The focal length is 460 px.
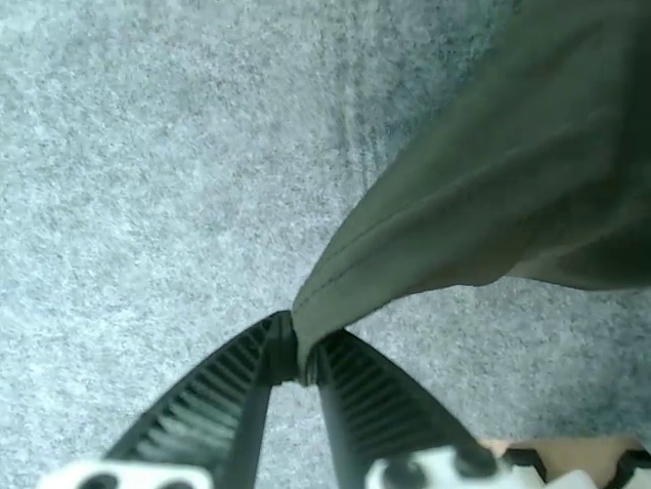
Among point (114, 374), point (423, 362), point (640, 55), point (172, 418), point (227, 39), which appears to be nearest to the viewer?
point (172, 418)

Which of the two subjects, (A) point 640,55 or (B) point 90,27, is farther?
(B) point 90,27

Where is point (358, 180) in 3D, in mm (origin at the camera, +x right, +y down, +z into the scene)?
(14, -28, 201)

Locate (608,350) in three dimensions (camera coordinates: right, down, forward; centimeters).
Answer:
(12.6, 4.7, 20.6)

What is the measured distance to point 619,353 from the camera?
0.206 m

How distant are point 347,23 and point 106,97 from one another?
11.0cm

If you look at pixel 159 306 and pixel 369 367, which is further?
pixel 159 306

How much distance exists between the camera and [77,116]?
20.9cm

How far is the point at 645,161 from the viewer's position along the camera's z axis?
17.2 centimetres

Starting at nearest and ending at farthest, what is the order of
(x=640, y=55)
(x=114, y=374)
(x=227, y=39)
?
(x=640, y=55) < (x=227, y=39) < (x=114, y=374)

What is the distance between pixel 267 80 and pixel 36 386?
204 mm

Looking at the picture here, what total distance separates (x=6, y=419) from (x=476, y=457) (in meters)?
0.279

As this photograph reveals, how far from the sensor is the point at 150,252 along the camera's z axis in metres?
0.222

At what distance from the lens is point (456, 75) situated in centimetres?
18.6

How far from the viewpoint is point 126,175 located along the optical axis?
8.40 inches

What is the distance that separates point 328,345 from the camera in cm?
11.9

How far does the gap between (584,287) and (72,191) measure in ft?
0.767

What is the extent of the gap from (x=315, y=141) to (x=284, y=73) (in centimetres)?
3.1

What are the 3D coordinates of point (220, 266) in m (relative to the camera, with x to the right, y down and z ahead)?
(-0.050, 0.010, 0.219)

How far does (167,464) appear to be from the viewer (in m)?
0.078

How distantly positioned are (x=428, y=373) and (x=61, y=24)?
0.739 feet

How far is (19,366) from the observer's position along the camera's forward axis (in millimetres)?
248
